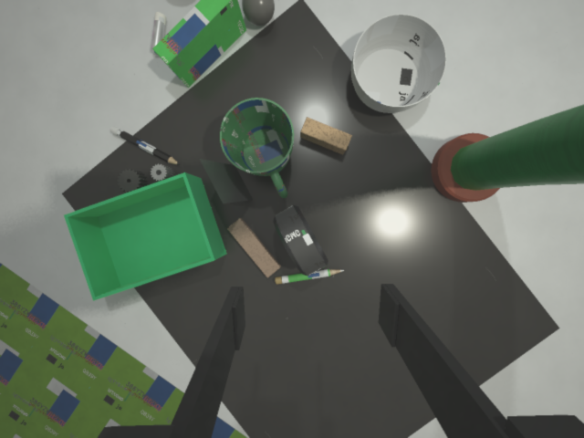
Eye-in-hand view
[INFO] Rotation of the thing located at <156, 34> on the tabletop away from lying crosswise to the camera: 82 degrees
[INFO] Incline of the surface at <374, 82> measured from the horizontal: 0 degrees
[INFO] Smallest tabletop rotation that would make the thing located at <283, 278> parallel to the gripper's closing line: 8 degrees
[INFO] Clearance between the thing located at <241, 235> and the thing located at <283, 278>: 0.7 cm
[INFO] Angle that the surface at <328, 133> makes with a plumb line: 90 degrees
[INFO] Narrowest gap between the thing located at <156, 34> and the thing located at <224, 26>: 3.2 cm
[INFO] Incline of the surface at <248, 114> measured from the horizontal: 85 degrees
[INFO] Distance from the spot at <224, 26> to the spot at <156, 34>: 10.3 cm
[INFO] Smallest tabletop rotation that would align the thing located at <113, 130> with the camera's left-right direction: 28 degrees
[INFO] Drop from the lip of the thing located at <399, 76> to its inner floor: 4.4 cm
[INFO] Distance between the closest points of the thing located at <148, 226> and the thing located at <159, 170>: 0.9 cm
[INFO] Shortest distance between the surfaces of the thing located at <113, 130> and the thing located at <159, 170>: 0.5 cm
